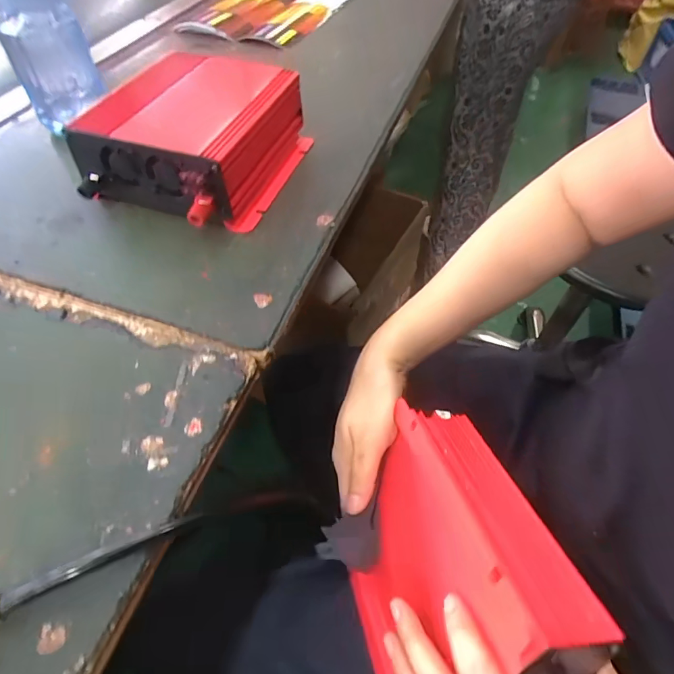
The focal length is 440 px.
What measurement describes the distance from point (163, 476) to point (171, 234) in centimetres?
21.1

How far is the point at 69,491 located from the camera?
0.793 ft

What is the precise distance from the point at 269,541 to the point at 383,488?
0.178 metres

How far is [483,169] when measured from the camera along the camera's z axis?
39.06 inches

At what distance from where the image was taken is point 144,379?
288 millimetres

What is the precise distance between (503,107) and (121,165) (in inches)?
33.10

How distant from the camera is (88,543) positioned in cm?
22.8

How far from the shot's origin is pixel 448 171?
1.033 metres

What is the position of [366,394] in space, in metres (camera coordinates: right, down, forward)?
(0.022, 0.043, 0.332)

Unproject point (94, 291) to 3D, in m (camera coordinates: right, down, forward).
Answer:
(-0.180, -0.034, 0.330)

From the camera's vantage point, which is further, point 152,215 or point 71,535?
point 152,215

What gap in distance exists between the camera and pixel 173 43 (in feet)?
2.022

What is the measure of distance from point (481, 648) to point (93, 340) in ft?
0.971

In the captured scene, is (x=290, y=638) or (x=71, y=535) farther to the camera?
(x=290, y=638)

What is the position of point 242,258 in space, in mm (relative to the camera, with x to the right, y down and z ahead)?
(-77, -64, 359)

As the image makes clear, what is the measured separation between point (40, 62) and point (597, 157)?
480mm

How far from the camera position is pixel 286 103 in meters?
0.414

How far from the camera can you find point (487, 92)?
0.899m

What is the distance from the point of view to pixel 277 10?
0.671 m

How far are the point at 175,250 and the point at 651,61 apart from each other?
90.32 inches

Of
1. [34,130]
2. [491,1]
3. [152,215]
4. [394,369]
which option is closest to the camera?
[394,369]

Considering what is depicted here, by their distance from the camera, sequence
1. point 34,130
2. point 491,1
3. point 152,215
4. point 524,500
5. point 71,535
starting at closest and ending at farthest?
point 71,535 < point 524,500 < point 152,215 < point 34,130 < point 491,1

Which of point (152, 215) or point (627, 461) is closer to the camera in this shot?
point (627, 461)
